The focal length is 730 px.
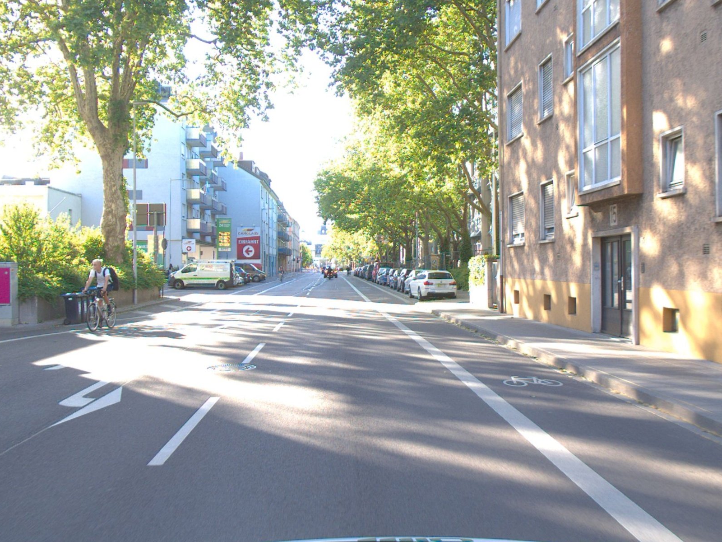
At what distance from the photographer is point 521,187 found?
20.9 m

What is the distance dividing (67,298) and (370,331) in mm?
12900

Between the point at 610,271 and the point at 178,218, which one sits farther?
the point at 178,218

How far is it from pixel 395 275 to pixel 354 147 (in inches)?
538

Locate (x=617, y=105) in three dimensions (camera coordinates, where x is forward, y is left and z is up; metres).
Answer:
(13.46, -4.77, 2.93)

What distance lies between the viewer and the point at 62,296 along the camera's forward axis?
24.4 meters

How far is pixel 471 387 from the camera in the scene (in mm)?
9084

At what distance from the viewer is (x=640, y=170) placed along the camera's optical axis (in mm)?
12728

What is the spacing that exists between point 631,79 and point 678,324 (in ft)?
13.7

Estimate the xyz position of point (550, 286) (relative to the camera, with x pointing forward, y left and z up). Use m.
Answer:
(18.34, -4.79, -0.37)

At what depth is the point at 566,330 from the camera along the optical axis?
15.3 m

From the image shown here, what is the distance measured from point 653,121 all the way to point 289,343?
302 inches

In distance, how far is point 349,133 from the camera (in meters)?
61.1

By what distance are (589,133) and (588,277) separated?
2919 millimetres

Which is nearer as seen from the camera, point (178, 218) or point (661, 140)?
point (661, 140)

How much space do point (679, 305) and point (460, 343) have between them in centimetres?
427

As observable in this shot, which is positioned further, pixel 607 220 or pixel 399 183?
pixel 399 183

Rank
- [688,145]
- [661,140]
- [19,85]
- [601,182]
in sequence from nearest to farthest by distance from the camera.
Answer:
[688,145] → [661,140] → [601,182] → [19,85]

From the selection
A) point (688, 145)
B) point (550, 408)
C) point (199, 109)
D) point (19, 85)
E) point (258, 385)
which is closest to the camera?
point (550, 408)

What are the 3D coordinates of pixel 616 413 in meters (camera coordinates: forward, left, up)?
(7.43, -2.63, -1.39)

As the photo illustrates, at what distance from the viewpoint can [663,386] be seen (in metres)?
8.27

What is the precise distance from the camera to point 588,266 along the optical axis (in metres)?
15.6

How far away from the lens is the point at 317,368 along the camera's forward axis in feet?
35.5
